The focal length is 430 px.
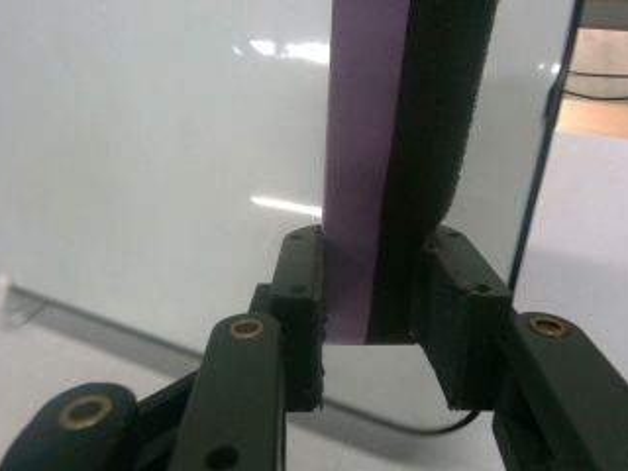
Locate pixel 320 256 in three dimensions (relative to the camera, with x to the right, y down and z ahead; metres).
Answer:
(0.002, 0.004, 0.091)

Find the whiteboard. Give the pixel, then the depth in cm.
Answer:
(114, 138), 22.9 cm

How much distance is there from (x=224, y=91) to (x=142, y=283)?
0.357ft

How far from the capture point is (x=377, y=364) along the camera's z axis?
0.185 metres

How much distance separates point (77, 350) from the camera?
0.867 ft

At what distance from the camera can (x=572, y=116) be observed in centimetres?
40.1

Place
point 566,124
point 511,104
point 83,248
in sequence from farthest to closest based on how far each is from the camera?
point 566,124 → point 83,248 → point 511,104

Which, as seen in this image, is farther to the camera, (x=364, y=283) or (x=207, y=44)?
(x=207, y=44)

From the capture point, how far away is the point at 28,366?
0.260 meters

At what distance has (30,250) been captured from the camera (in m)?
0.261

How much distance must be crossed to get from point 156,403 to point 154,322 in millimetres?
176

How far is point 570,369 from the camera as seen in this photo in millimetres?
59

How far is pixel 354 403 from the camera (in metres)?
0.191

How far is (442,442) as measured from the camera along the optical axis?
0.203 m

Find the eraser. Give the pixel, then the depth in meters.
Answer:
(409, 148), 0.082 meters

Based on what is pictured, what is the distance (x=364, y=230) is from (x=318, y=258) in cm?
1.2

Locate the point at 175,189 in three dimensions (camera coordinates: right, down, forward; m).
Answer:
(-0.069, -0.023, 0.217)

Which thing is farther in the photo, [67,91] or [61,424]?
[67,91]

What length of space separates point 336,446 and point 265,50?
0.191 m
